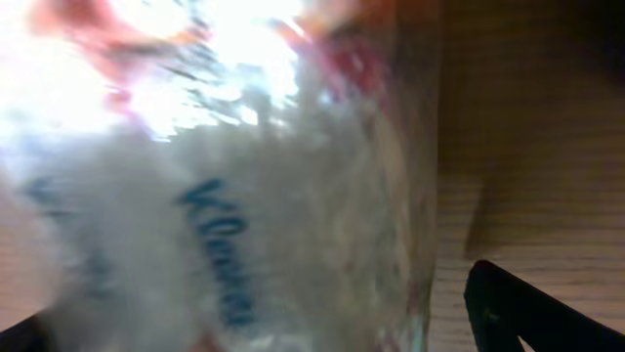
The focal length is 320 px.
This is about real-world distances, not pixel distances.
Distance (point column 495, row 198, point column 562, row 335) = 4.2 cm
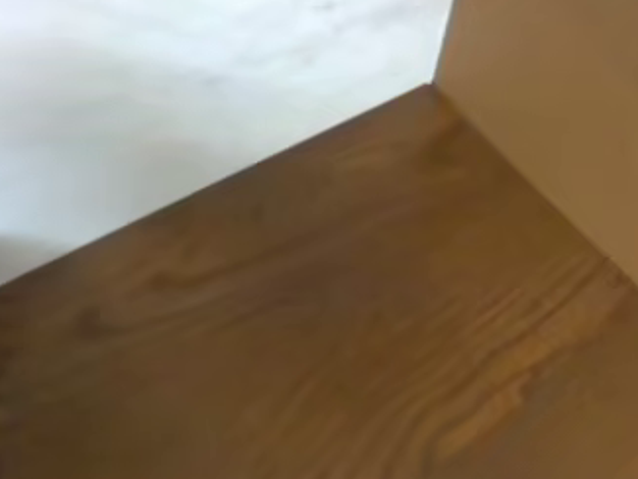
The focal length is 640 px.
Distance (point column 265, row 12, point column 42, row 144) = 21.1 cm
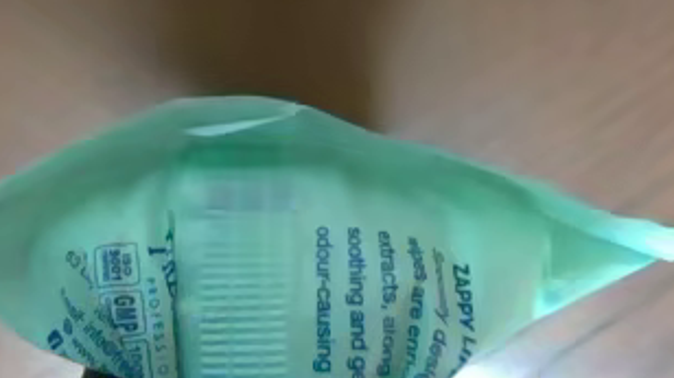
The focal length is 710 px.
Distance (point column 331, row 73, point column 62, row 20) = 5.0 cm
